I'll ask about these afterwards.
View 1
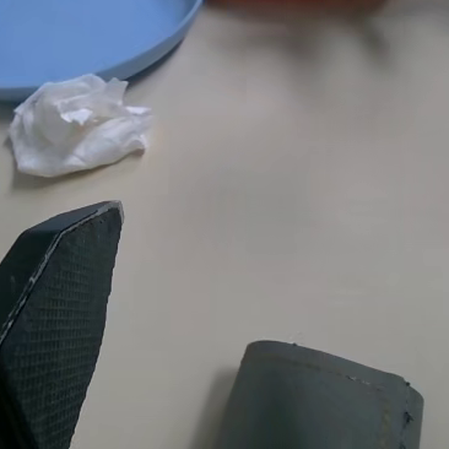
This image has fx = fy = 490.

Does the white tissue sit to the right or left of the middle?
left
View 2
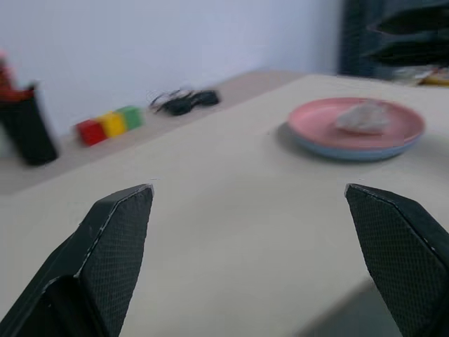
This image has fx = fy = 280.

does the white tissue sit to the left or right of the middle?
right
